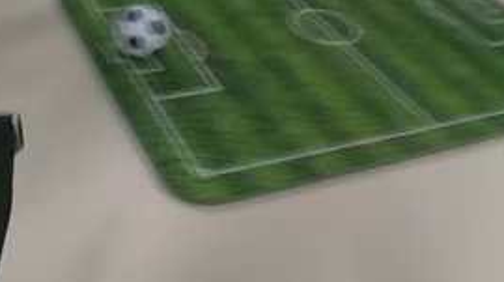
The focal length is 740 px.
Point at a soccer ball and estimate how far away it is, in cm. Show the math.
Pixel: (140, 27)
Edge pixels: (116, 38), (170, 21)
Apparent size = √((170 − 116)² + (38 − 21)²) = 57 px
True size ≈ 2.5 cm
Depth = focal length × true size / apparent size = 740 × 2.5 / 57 = 32.5 cm
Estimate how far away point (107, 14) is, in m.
0.360
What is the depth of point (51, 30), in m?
0.343
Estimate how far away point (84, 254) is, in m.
0.227
